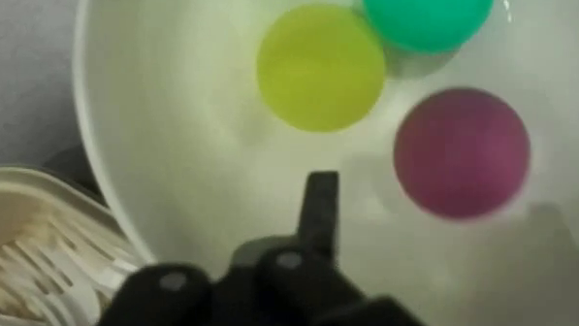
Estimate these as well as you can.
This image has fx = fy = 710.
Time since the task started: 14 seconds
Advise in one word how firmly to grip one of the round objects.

Gently

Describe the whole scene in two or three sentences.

Three colorful balls, one yellow, one teal and one purple, rest on a large pale, round-edged dish. A dark gripper reaches in from the bottom of the view. At the lower left is a beige container holding what look like white plastic forks.

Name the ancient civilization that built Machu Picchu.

The Inca

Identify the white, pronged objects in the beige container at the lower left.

They look like plastic forks.

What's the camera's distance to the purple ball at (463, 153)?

Maybe 22.5 cm.

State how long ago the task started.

14 seconds ago

